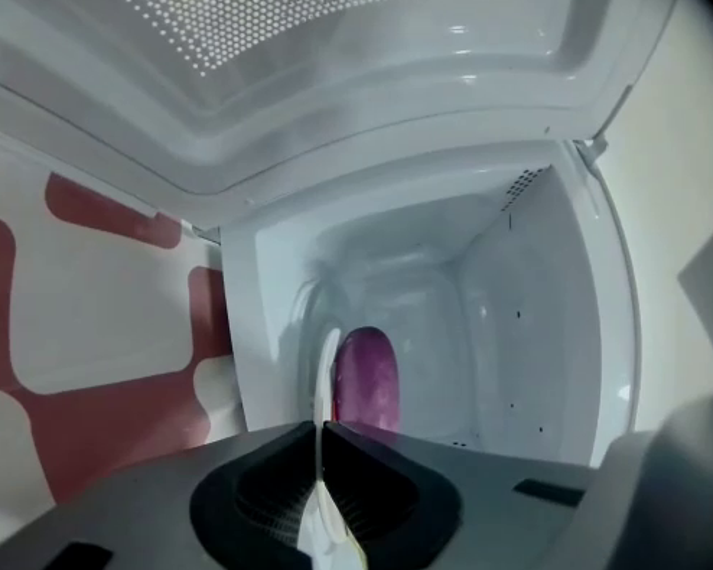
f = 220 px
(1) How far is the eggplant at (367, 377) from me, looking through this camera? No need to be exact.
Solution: Roughly 6in.
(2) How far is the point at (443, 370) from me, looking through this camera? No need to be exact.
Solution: Roughly 13in.
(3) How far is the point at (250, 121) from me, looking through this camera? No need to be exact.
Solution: Roughly 3in.
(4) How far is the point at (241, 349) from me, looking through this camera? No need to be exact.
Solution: Roughly 5in.
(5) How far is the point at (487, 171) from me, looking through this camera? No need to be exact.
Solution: Roughly 4in.
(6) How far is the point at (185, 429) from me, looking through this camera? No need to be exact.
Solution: Roughly 3in.
